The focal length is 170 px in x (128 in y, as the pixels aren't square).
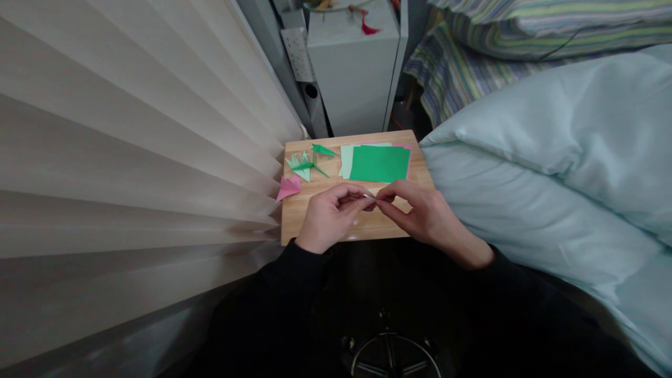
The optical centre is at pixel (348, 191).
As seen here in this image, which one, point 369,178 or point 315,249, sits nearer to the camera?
point 315,249

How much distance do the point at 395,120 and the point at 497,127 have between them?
0.798m

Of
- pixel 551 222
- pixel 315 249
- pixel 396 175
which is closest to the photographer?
pixel 315 249

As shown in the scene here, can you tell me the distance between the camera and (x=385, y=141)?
1.632 ft

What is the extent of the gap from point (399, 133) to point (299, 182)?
0.357 metres

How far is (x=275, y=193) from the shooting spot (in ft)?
1.514

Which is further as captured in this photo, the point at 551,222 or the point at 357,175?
the point at 357,175

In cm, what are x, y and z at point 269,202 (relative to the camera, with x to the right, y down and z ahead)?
(-20.7, 4.0, 43.8)

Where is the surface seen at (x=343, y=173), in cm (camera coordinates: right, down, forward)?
(-1.4, -6.6, 46.5)

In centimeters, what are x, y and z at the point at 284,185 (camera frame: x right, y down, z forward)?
(-16.9, -2.1, 44.0)

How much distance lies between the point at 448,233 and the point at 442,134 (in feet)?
1.145

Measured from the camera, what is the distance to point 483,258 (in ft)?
0.594

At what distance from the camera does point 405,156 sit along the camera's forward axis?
47.3cm

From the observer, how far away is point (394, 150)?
48.4 centimetres

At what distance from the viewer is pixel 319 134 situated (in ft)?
2.837

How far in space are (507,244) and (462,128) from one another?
1.049 ft

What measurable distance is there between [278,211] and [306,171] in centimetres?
16.4

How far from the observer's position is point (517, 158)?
12.25 inches

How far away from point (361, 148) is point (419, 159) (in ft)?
0.555

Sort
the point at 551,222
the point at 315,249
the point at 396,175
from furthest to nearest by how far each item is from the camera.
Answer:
the point at 396,175 → the point at 551,222 → the point at 315,249

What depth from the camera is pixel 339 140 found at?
0.514 metres

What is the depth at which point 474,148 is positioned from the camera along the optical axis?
390 mm

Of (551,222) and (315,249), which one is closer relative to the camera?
(315,249)
